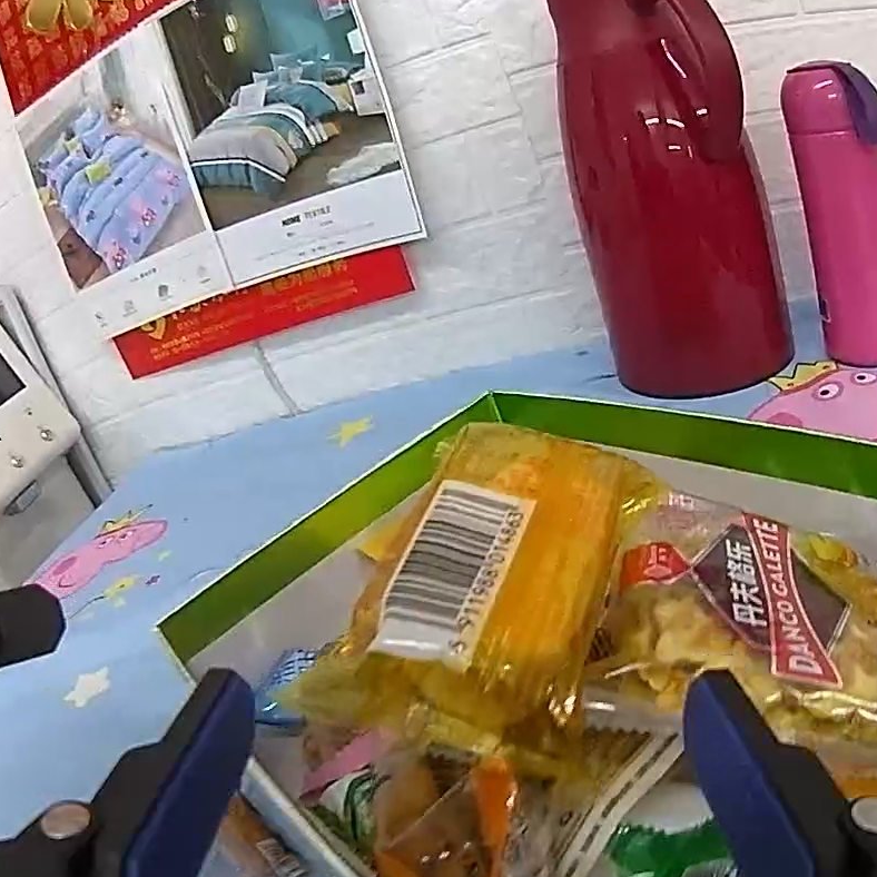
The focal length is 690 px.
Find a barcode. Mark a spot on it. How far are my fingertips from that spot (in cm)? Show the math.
Where the fingertips would meet: at (470, 690), depth: about 12.9 cm
Barcode: at (449, 577), depth: about 14.9 cm
Ahead = object depth - fingertip depth = 14.9 - 12.9 = 2.0 cm
Right of the fingertips: about -0.5 cm
Down from the fingertips: about -2.0 cm
Distance = sqrt(ahead^2 + right^2 + down^2) = sqrt(2.0^2 + (-0.5)^2 + (-2.0)^2) = 2.9 cm
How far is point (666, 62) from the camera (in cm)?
34.2
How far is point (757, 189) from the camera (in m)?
0.380
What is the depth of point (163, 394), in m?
0.703
